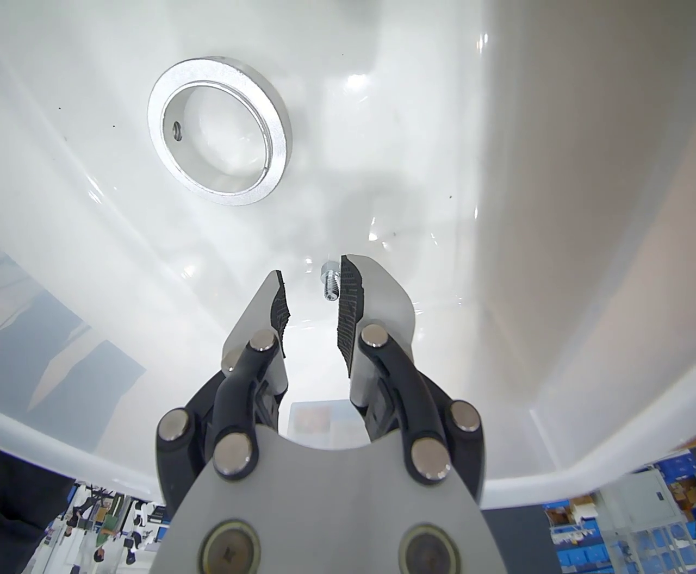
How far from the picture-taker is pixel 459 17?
0.077 metres

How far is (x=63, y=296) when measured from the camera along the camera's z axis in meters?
0.166

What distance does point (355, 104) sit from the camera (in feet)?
0.311

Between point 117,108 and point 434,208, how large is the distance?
137mm

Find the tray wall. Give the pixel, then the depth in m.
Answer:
(544, 218), 0.082 m

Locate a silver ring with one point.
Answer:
[221,137]

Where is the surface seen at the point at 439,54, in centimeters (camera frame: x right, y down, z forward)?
(3.6, -7.5, 8.4)

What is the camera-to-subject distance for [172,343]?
200 mm

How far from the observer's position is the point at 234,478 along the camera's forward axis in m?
0.053

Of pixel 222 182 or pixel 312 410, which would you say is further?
pixel 312 410

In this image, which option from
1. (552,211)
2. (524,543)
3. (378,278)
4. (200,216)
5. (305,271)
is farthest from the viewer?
(524,543)

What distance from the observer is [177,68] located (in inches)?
3.14

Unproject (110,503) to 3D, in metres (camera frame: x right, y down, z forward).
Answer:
(-3.954, 4.016, 4.315)

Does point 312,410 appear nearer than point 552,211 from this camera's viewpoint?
No

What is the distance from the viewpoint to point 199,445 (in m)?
0.066

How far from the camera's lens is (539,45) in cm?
6.5

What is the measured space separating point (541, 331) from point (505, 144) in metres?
0.073

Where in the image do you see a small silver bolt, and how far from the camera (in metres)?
(330, 286), 0.138 metres

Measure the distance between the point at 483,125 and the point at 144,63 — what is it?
12.5cm
